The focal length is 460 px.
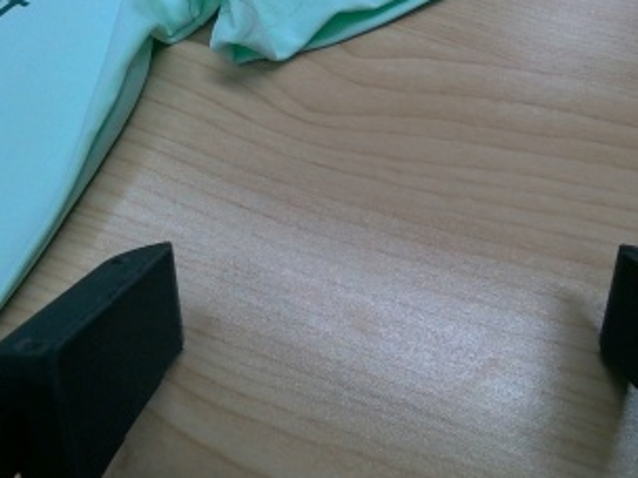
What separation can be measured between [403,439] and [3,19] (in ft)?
0.564

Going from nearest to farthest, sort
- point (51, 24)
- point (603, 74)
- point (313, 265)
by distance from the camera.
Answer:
point (313, 265)
point (603, 74)
point (51, 24)

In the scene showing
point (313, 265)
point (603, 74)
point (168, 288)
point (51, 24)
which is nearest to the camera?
point (168, 288)

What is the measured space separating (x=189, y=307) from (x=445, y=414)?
0.060 meters

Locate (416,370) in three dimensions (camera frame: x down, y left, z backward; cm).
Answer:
(2.8, -2.1, -9.5)

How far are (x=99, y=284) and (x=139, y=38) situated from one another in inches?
3.49

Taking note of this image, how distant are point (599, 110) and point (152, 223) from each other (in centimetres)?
12.4

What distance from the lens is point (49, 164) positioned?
0.124m

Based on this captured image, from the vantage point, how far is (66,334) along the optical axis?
0.061 metres

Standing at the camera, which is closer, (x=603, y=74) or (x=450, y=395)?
(x=450, y=395)

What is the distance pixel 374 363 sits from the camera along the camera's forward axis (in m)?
0.096

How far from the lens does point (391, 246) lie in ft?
0.354

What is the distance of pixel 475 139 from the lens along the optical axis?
12.0cm

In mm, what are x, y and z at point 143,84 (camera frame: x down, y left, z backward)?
(-45, 51, -136)

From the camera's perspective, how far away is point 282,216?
11.4cm

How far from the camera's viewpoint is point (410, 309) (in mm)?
101

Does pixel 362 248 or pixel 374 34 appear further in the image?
pixel 374 34

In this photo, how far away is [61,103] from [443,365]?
4.89 inches

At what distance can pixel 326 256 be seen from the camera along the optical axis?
0.354 feet

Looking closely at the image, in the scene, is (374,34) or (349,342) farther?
(374,34)

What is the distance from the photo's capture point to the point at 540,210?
0.109 meters

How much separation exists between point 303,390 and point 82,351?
0.046 metres

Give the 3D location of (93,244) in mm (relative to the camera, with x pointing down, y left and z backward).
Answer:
(1, 55, -115)
